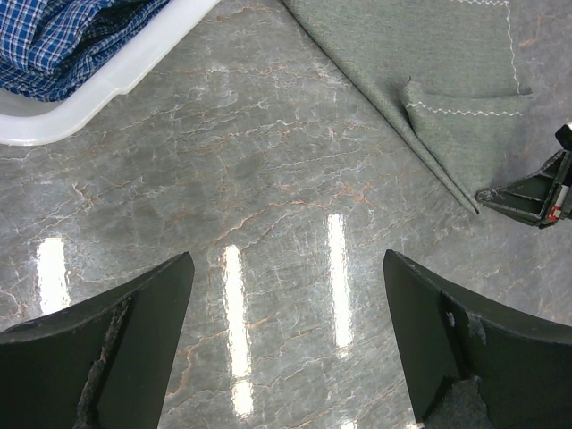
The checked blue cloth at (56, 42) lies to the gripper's left.
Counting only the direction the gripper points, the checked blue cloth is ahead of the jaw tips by 12.1 centimeters.
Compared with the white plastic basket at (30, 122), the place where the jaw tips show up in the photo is lower.
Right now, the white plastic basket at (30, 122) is 14.4 centimeters from the gripper tips.
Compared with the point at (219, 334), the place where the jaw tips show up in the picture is higher.
